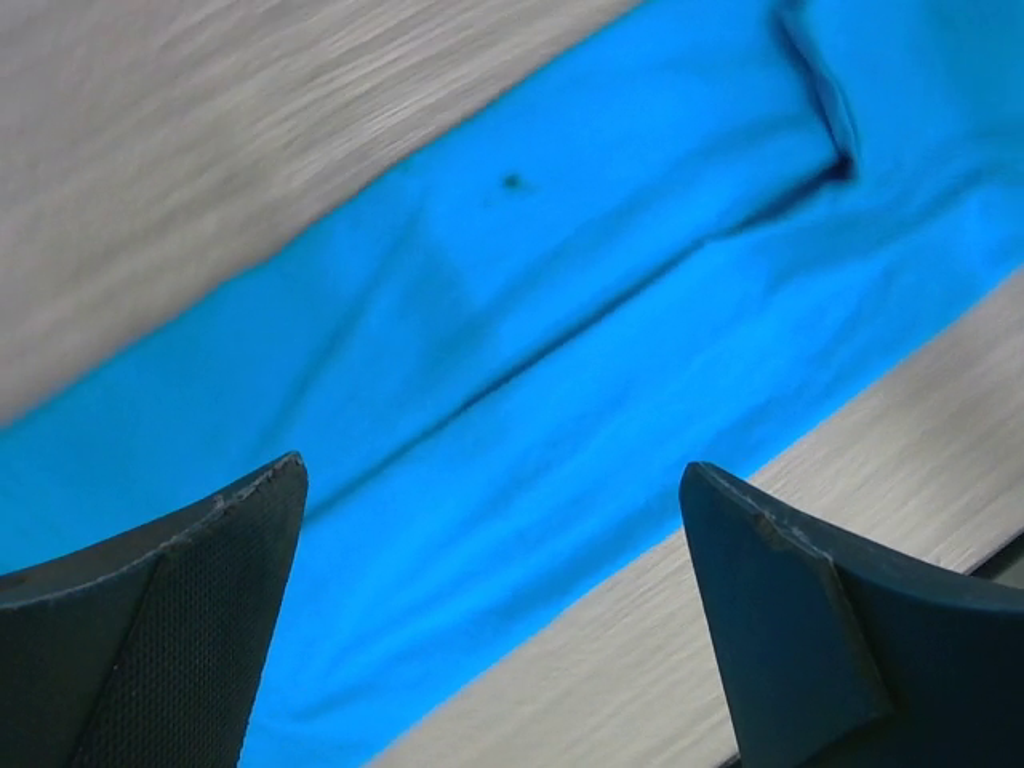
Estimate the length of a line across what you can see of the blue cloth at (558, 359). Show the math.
Real span ≈ 21.2 cm
Opposite edges: (418, 152), (672, 529)
Span in the image = sqrt((672 - 418)^2 + (529 - 152)^2) = 455 px
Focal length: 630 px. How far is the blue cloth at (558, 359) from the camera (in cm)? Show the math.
Depth = focal length * real span / span in the image = 630 * 21.2 / 455 = 29.4 cm
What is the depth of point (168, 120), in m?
0.230
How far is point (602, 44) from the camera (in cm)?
26.3
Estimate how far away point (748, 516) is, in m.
0.108
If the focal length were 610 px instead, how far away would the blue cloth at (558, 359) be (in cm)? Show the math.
Depth = focal length * real span / span in the image = 610 * 21.2 / 455 = 28.4 cm
